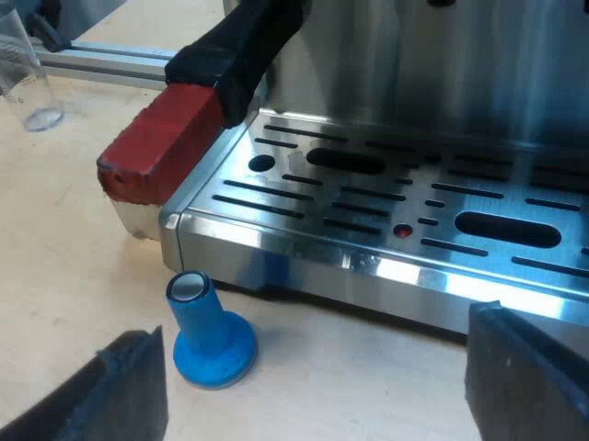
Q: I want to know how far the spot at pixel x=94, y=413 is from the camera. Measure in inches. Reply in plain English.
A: In this image, the depth of the spot at pixel x=94, y=413 is roughly 3.1in.
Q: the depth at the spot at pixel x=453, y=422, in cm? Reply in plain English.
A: From the viewpoint of this photo, the spot at pixel x=453, y=422 is 29.9cm away.
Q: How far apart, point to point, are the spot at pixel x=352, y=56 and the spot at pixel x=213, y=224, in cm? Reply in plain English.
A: A string stretched from the spot at pixel x=352, y=56 to the spot at pixel x=213, y=224 would measure 14.5cm.
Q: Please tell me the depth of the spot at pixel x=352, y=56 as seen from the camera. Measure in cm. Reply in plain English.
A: Seen from the camera, the spot at pixel x=352, y=56 lies at a depth of 37.5cm.
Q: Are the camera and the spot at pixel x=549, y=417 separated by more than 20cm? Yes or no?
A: no
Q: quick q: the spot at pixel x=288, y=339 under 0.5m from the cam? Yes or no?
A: yes
